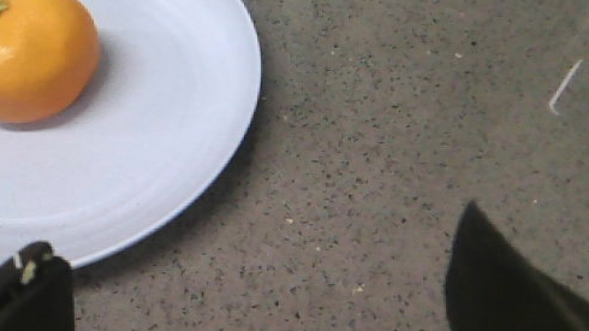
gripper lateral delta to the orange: Left: 10.8 centimeters
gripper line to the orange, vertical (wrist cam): Up: 0.8 centimeters
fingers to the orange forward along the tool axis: 16.8 centimeters
